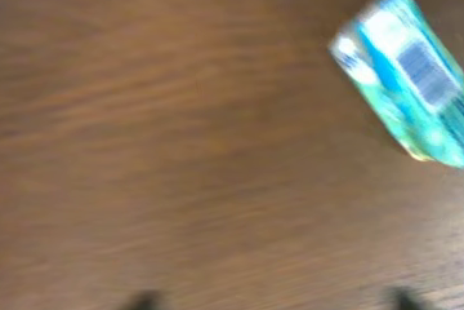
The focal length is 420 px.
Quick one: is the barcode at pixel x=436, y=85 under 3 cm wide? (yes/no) Yes.
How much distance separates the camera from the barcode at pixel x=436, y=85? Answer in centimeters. 16.8 cm.
